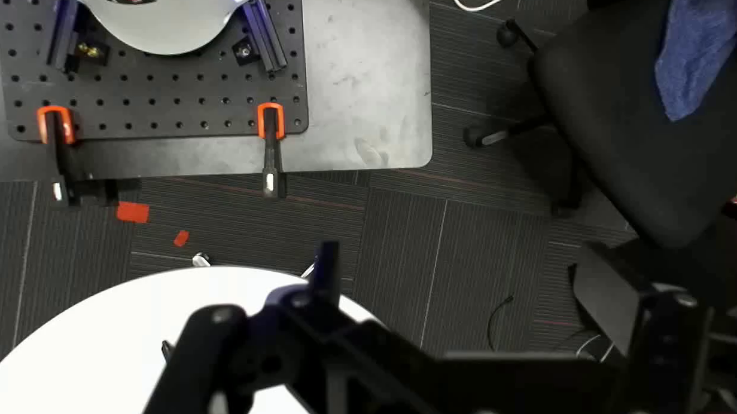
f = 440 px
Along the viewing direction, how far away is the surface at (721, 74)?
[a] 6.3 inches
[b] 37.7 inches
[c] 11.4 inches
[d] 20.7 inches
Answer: [b]
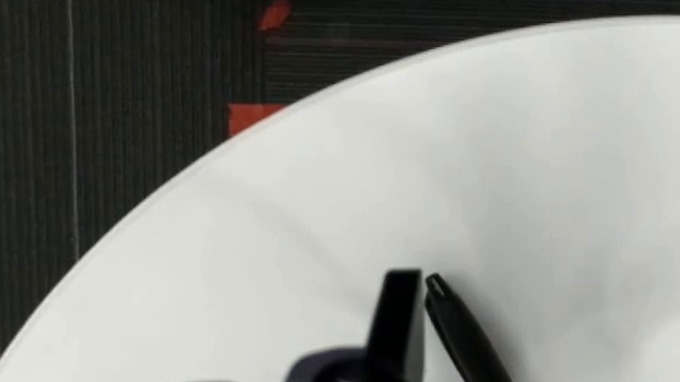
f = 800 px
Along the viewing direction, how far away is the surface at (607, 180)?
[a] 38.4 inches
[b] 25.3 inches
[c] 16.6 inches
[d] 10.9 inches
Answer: [d]
